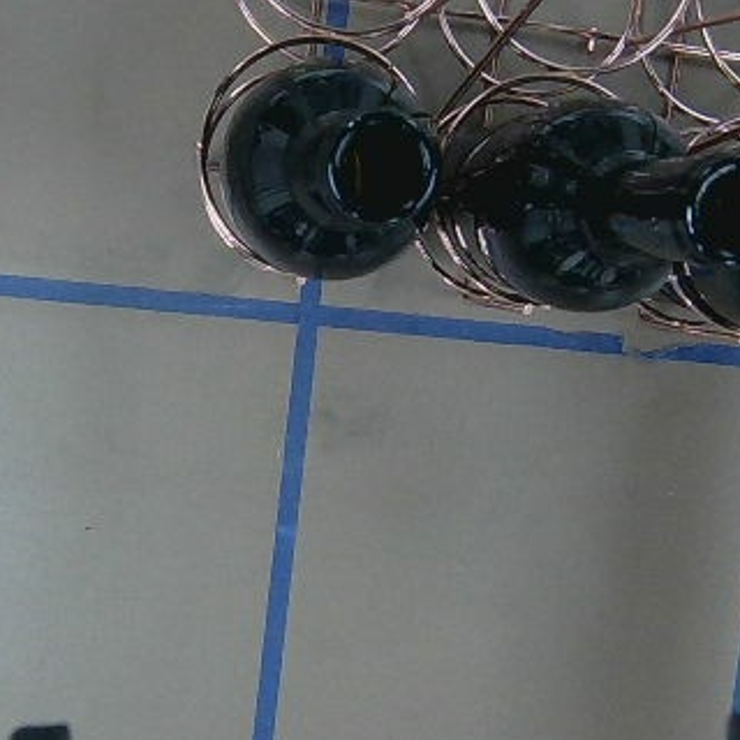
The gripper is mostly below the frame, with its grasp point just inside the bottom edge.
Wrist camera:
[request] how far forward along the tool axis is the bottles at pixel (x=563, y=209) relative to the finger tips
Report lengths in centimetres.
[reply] 18.5 cm.
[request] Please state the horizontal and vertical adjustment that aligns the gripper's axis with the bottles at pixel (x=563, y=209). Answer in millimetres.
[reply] Right: 65 mm / up: 81 mm.
